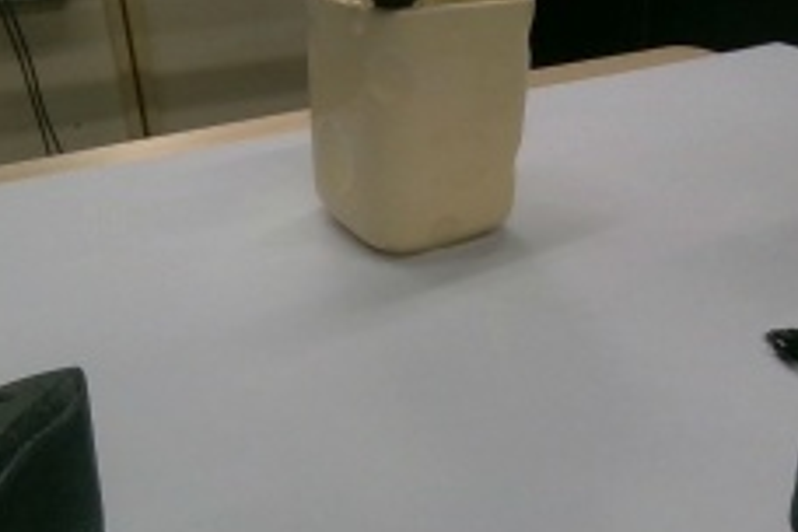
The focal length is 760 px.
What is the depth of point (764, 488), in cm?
23.3
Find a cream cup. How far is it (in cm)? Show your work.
Position in the image: (421, 113)
Edge pixels: (313, 110), (523, 110)
Apparent size = 523 - 313 = 210 px
Real size ~ 9.4 cm
Distance = focal length * real size / apparent size = 760 * 9.4 / 210 = 34.0 cm
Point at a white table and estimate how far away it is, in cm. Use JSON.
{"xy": [239, 362], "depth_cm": 28.9}
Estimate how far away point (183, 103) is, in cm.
154.8
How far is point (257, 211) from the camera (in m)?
0.397
